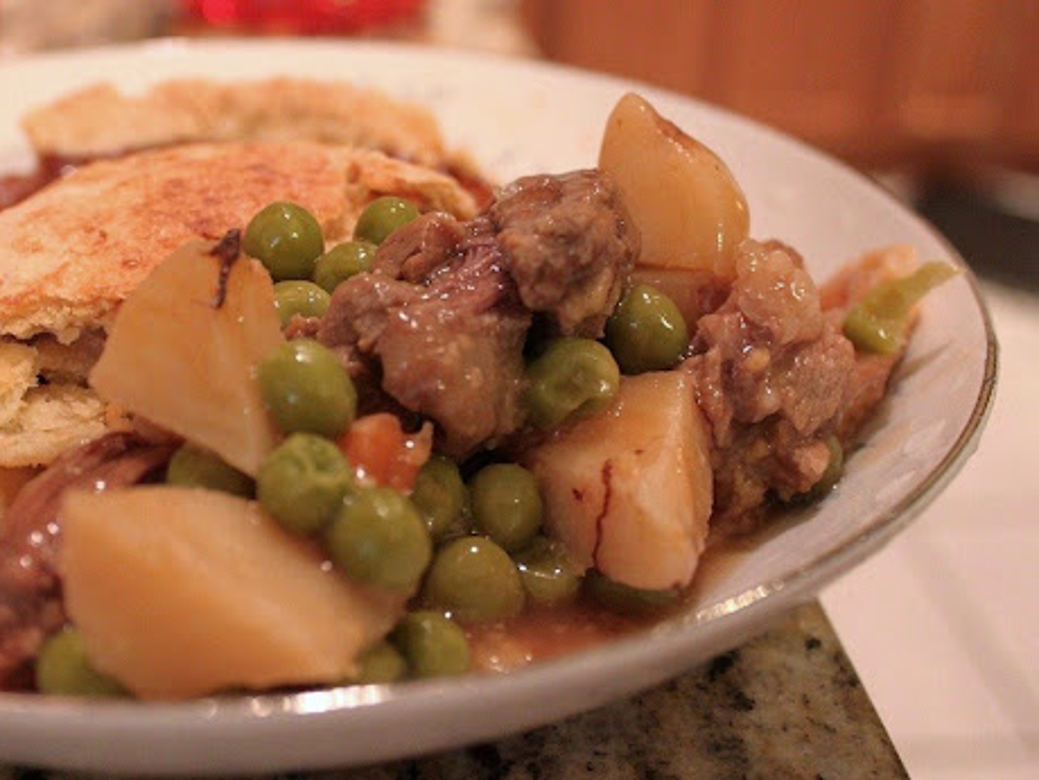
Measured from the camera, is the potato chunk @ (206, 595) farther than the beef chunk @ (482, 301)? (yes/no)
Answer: no
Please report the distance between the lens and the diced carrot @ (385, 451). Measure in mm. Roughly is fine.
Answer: 232 millimeters
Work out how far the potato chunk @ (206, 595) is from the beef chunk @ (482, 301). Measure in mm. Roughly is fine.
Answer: 56 millimeters
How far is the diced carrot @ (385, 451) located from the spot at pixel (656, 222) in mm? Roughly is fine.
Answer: 56 millimeters
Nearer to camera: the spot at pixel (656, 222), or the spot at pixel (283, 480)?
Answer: the spot at pixel (283, 480)
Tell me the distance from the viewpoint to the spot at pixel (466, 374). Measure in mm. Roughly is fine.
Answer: 232 millimeters
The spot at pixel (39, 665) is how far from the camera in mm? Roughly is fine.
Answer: 218 millimeters
